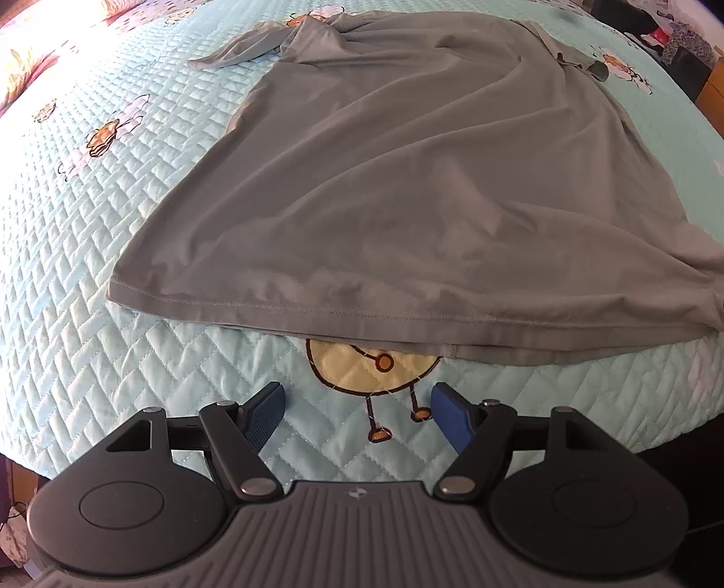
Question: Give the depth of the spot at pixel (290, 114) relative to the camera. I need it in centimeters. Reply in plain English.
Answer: The depth is 24.2 centimeters.

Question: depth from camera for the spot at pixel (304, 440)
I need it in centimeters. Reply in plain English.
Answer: About 15.4 centimeters.

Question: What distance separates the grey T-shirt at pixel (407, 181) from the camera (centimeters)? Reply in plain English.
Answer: 20.4 centimeters or so.

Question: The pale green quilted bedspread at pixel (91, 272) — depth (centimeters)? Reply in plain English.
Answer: It's roughly 19.7 centimeters from the lens.

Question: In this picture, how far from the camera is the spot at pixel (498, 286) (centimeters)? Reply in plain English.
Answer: Estimated at 17.4 centimeters.

